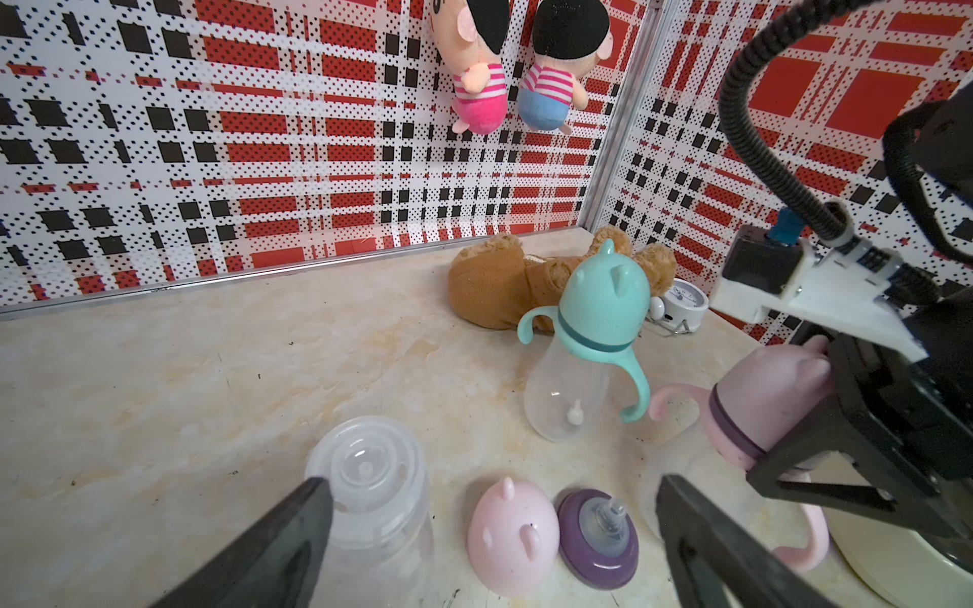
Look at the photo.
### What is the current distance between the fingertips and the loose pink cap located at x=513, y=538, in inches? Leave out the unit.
6.5

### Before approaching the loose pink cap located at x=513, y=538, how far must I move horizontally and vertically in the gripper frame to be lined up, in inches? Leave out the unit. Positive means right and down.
0.6, 5.8

